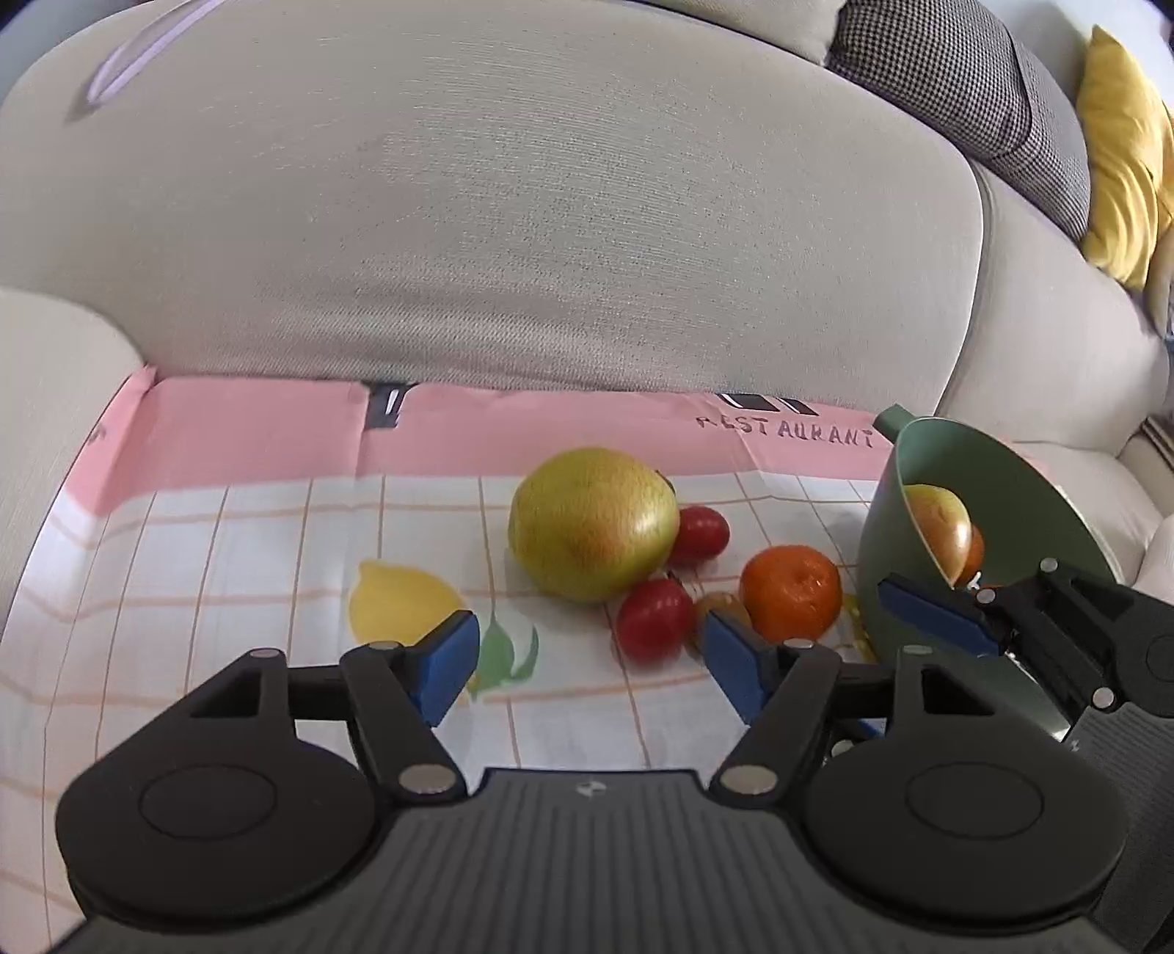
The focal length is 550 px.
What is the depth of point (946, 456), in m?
0.279
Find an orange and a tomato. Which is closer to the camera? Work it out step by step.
Orange: pixel (792, 594), depth ~ 21.3 cm
Tomato: pixel (703, 534), depth ~ 24.5 cm
Comparison: 21.3 < 24.5
Closer: orange
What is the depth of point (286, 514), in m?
0.229
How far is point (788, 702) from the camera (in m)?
0.078
